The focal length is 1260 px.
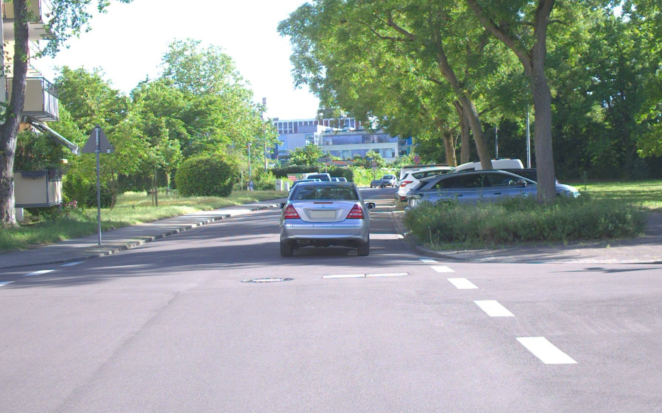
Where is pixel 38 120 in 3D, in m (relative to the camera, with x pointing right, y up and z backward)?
(-8.86, 2.60, -38.30)

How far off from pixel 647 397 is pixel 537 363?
5.16 ft

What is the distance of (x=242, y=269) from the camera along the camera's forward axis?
21098mm

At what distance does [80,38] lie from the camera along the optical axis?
36648 mm

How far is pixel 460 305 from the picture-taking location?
14.4m

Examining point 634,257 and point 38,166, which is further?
point 38,166

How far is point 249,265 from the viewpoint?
22.0 metres

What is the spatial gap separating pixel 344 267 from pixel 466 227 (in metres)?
5.51

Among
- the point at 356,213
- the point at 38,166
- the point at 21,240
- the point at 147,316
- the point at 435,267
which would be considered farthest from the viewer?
the point at 38,166

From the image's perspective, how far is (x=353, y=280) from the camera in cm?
1807

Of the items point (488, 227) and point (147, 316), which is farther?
point (488, 227)

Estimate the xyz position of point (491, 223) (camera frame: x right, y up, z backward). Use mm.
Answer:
(3240, -345, -25535)

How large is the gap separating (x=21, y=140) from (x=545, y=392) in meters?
28.8

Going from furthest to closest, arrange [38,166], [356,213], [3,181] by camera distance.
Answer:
[38,166], [3,181], [356,213]

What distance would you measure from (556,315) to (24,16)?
27.9 meters

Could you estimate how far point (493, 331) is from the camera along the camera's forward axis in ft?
39.7

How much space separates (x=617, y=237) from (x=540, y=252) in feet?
7.39

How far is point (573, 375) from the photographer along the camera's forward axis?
374 inches

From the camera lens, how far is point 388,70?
174ft

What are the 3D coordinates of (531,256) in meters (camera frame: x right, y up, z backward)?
(3.63, -0.90, -22.86)

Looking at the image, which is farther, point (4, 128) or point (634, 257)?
point (4, 128)

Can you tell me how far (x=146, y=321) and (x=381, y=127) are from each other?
57.7 meters

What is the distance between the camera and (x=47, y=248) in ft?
101
